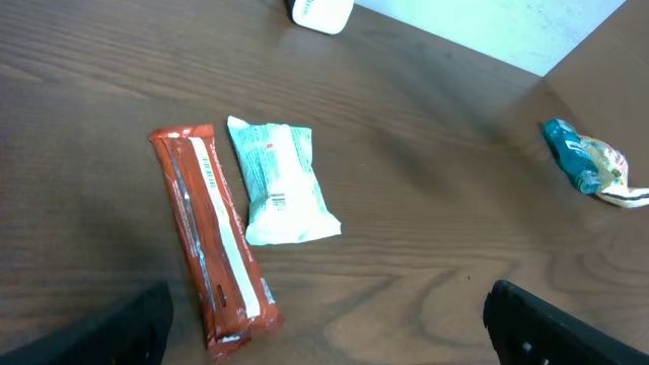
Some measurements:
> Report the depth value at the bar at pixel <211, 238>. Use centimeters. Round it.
Roughly 23 cm from the viewpoint.
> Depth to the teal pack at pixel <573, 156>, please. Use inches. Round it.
I'd estimate 24 in.
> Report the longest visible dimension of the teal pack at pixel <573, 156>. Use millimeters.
Roughly 170 mm.
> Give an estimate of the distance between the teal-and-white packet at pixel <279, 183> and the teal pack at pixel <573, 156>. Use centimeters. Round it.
approx 62 cm
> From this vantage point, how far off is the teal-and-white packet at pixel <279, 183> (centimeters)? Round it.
It's about 26 cm away.
